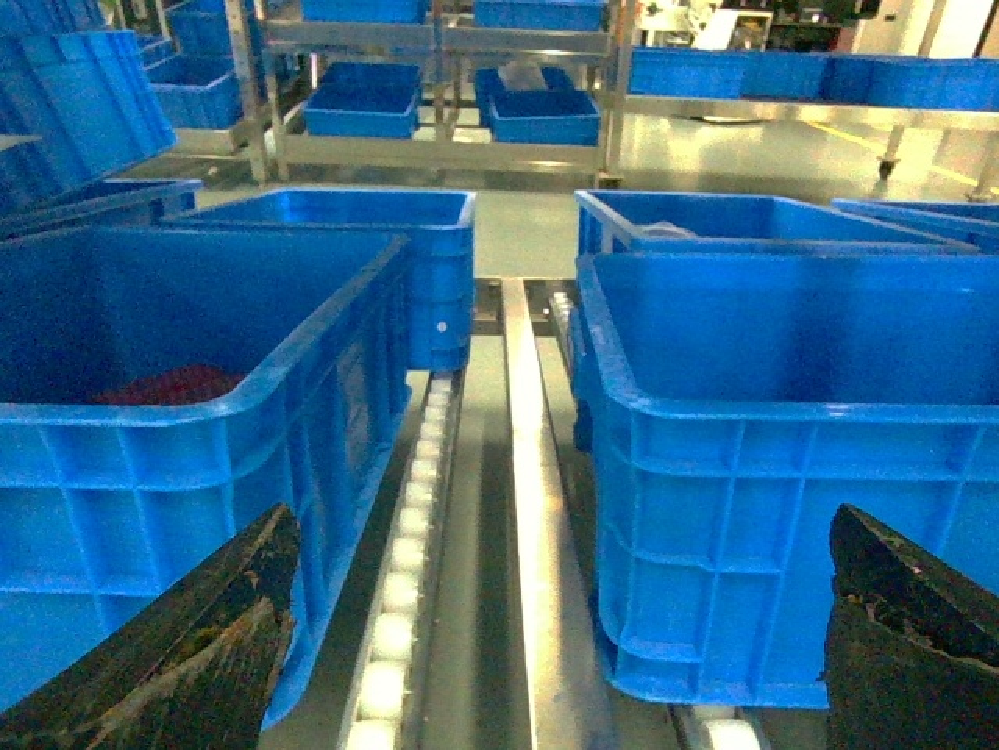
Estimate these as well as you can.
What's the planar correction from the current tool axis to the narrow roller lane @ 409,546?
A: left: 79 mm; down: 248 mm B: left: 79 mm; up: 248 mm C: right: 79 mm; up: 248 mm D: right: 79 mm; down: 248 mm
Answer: A
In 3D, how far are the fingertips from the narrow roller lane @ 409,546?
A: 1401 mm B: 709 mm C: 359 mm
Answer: C
